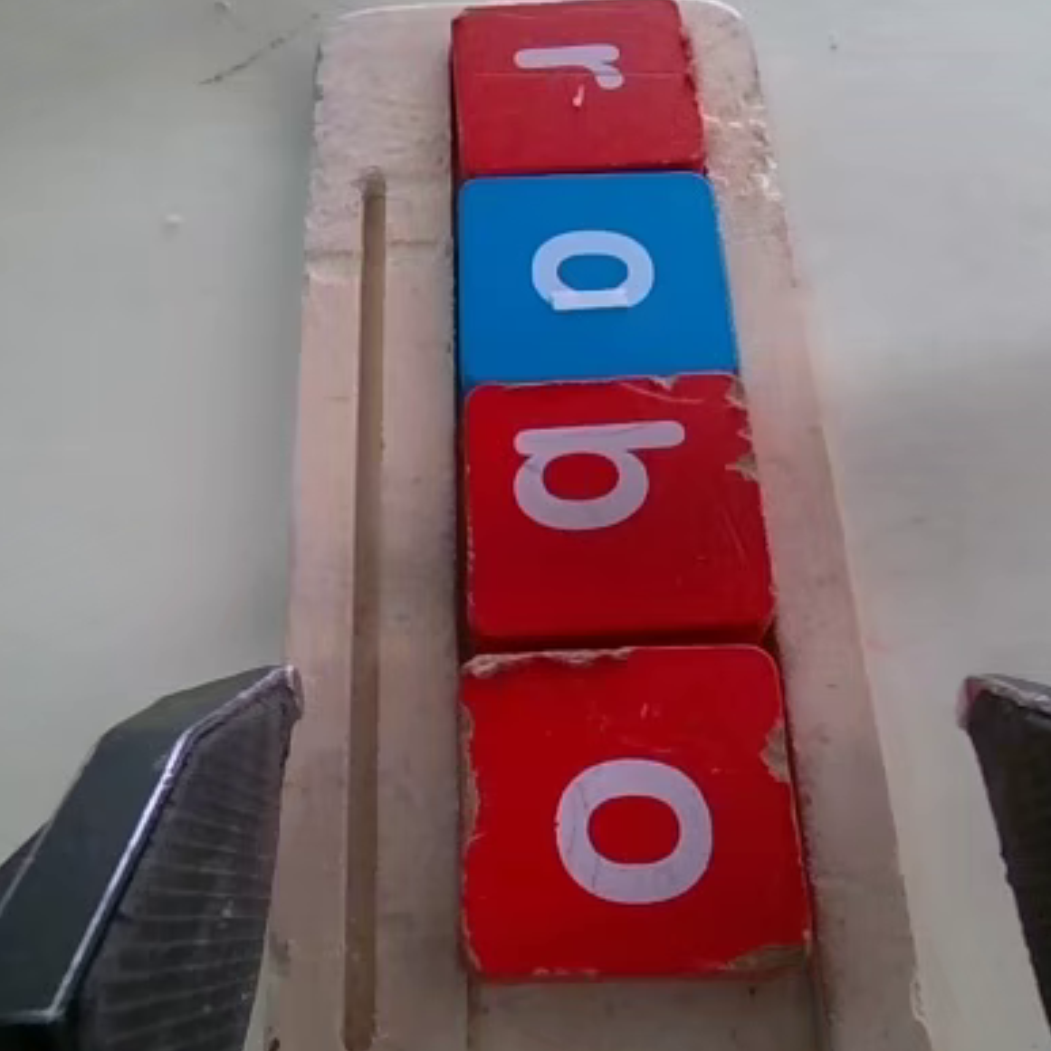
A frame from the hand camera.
**Question:** How wide must the gripper open to fit around the blue letter block? In centimetres, please.
**Answer:** 3.2

**Question:** At what distance from the camera does the blue letter block appear? In centimetres, please.
**Answer:** 12.8

